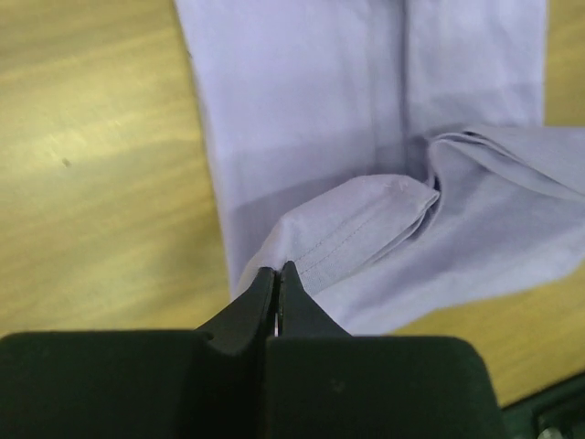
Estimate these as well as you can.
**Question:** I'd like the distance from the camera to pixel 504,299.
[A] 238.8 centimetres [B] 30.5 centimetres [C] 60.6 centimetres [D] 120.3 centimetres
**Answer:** [B]

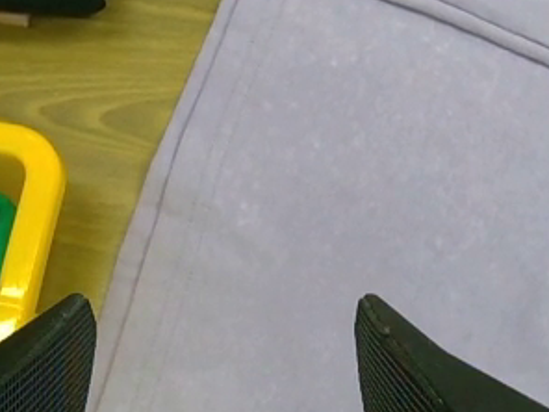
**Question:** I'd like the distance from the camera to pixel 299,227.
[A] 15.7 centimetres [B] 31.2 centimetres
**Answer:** [B]

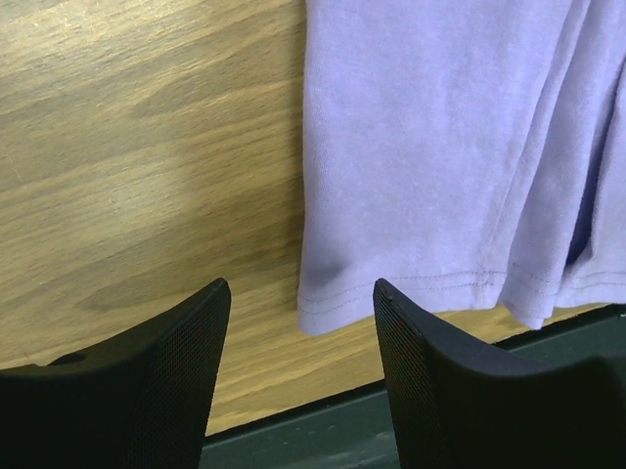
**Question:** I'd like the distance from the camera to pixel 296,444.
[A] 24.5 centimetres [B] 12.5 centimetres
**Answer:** [A]

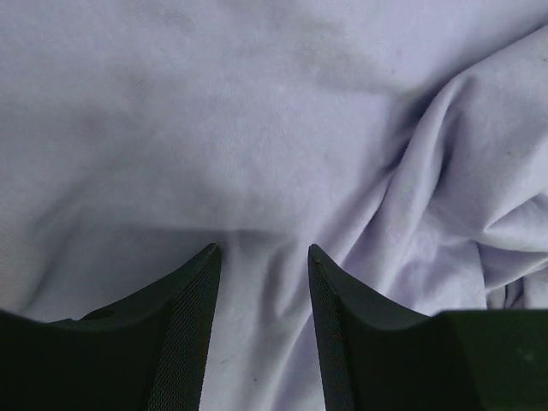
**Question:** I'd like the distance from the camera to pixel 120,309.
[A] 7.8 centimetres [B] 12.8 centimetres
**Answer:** [A]

